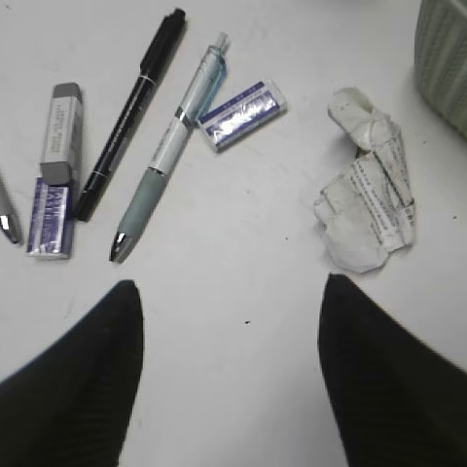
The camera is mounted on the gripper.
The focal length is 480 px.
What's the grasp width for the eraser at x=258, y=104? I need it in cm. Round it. 2
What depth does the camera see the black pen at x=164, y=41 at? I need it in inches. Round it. 11
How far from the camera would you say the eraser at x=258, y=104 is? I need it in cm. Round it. 26
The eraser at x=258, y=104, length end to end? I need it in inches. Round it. 2
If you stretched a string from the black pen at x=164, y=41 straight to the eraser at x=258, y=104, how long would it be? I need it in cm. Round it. 7
